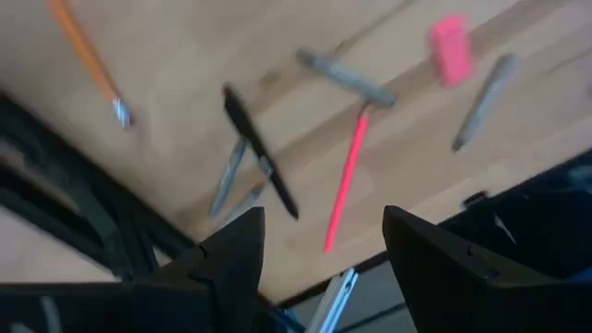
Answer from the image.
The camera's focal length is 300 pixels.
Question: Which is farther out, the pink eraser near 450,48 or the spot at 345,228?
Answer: The spot at 345,228

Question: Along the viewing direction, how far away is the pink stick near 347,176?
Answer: Roughly 0.279 m

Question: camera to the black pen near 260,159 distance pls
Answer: Roughly 0.257 m

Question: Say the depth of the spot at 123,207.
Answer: Roughly 0.244 m

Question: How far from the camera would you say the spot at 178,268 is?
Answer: Roughly 0.063 m

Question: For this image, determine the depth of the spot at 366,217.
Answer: Roughly 0.314 m

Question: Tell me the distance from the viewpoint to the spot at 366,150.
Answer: Roughly 0.267 m

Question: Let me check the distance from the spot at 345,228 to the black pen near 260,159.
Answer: Roughly 0.124 m

